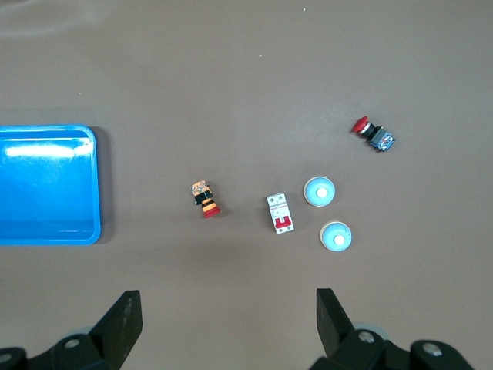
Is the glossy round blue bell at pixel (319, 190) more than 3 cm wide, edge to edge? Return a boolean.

True

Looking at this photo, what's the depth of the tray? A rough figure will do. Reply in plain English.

The scene depth at the tray is 67 cm.

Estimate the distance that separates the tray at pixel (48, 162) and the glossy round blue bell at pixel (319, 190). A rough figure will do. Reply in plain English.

The real-world distance between the tray at pixel (48, 162) and the glossy round blue bell at pixel (319, 190) is approximately 60 cm.

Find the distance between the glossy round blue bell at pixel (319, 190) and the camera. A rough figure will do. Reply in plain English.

In camera coordinates, the glossy round blue bell at pixel (319, 190) has a depth of 60 cm.

